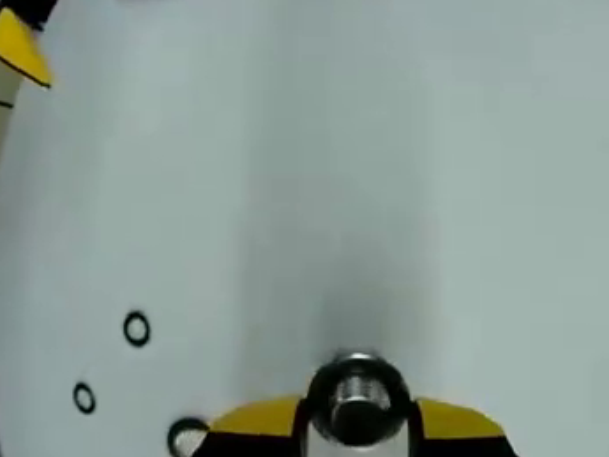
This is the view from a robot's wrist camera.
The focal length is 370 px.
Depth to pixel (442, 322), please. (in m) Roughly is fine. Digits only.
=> 0.16
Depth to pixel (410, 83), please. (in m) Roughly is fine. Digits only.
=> 0.19
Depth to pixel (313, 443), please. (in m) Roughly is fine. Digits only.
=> 0.16
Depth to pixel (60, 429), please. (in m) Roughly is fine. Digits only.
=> 0.17
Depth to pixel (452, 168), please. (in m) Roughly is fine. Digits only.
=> 0.17
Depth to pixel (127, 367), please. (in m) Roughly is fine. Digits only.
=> 0.17
